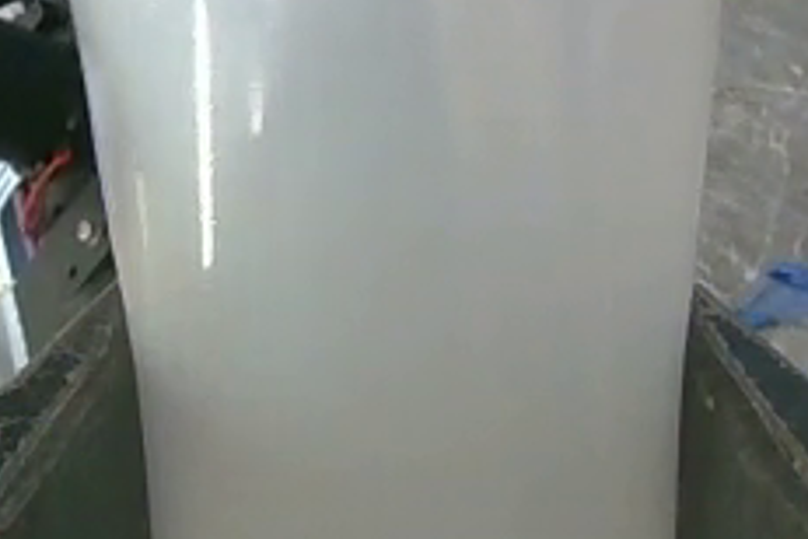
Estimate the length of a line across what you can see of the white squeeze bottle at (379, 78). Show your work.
Physical span ≈ 5.0 cm
Edges: (96, 120), (718, 29)
Span in the image = sqrt((718 - 96)^2 + (120 - 29)^2) = 629 px
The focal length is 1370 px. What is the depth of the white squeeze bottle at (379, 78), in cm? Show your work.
Distance from the camera = focal length * physical span / span in the image = 1370 * 5.0 / 629 = 10.9 cm
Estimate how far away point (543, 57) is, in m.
0.099
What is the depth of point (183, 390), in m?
0.107
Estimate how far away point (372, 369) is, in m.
0.105
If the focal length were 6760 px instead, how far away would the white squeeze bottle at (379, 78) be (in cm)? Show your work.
Distance from the camera = focal length * physical span / span in the image = 6760 * 5.0 / 629 = 53.7 cm
